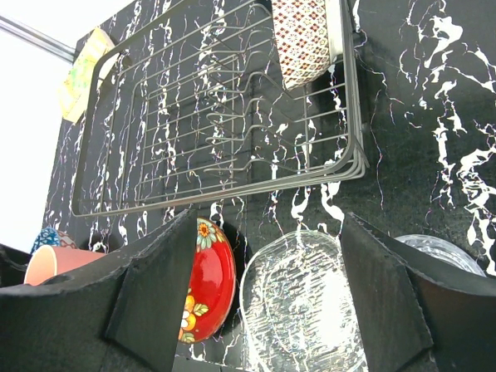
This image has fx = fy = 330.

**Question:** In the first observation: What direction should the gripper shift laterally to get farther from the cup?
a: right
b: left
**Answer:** a

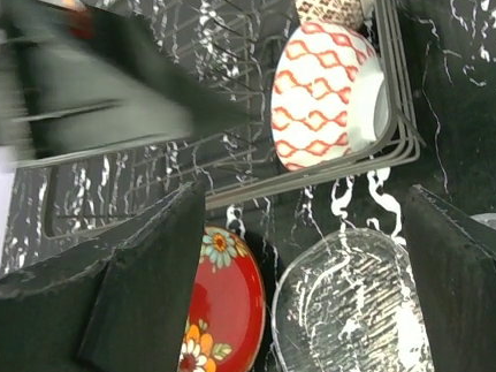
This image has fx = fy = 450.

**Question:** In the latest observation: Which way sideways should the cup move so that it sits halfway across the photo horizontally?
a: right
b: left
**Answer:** b

